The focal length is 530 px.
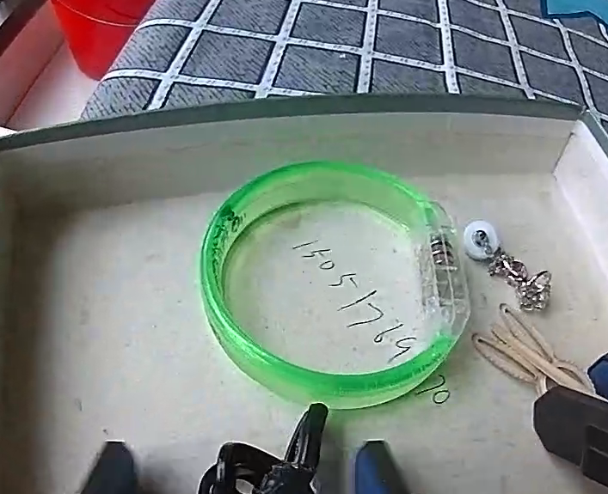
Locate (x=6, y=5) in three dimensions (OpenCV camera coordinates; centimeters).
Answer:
(-63.7, -56.8, 96.6)

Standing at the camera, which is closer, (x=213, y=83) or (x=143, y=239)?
(x=143, y=239)

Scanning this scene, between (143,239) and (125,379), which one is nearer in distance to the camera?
(125,379)

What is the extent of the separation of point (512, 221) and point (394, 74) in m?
0.09

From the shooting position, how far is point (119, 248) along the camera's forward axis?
0.514 feet

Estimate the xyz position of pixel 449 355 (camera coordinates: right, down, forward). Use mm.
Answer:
(42, 30, 146)

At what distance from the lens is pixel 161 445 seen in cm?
12.3

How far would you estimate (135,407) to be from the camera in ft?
0.42

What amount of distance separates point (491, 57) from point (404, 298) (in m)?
0.16

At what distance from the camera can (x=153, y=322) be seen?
0.471 feet

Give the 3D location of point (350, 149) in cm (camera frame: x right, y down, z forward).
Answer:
(1.5, -3.2, 17.1)

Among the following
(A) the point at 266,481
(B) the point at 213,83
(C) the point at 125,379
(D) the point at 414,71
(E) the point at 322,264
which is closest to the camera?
(A) the point at 266,481

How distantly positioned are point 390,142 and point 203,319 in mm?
84

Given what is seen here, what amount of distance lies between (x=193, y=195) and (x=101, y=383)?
0.07 meters

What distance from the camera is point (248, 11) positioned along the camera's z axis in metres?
0.25

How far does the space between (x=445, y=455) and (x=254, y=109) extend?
11.3 centimetres

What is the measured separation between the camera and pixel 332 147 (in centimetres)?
16.9

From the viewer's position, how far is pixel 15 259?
5.88 inches

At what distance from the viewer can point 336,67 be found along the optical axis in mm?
224

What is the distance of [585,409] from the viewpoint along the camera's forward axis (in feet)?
0.38

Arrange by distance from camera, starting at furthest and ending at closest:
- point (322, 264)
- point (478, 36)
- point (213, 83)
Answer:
1. point (478, 36)
2. point (213, 83)
3. point (322, 264)

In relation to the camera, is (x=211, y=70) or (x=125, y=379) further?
(x=211, y=70)
